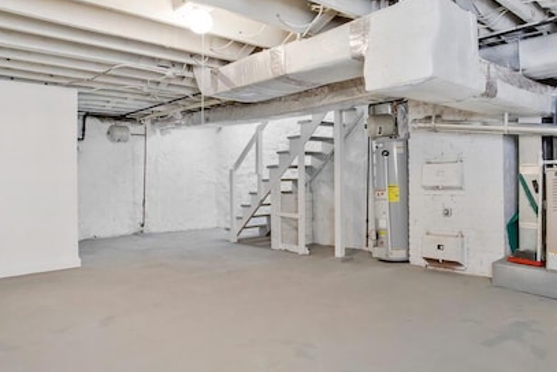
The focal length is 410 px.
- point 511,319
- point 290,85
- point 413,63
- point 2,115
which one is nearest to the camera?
point 413,63

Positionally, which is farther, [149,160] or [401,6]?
[149,160]

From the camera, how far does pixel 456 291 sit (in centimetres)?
338

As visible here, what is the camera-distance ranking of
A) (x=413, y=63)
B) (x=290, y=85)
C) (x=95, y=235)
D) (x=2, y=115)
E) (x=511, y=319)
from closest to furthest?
(x=413, y=63)
(x=511, y=319)
(x=290, y=85)
(x=2, y=115)
(x=95, y=235)

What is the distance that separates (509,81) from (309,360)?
2.31 meters

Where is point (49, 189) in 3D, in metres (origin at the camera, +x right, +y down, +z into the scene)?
(-2.54, 0.03, 5.04)

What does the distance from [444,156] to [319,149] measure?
2232mm

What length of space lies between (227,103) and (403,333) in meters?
4.28

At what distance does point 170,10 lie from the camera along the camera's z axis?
2953 millimetres

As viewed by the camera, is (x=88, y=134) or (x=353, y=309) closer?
(x=353, y=309)

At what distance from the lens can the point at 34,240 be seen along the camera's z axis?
4.97 meters

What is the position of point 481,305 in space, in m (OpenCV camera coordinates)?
(1.57, 0.93, 3.01)

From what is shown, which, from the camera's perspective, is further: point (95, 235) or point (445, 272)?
point (95, 235)

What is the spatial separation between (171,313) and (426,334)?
1859 millimetres

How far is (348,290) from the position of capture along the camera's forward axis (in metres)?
3.58

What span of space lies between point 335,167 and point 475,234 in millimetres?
1804

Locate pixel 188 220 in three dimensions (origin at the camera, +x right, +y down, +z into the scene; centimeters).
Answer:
(-171, 67, 836)

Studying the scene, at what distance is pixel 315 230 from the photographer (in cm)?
625

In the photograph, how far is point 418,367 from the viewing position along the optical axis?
2124mm

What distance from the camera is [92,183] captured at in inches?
297

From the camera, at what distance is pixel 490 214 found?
149 inches

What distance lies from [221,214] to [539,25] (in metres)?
6.90

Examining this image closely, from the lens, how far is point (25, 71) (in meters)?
4.93
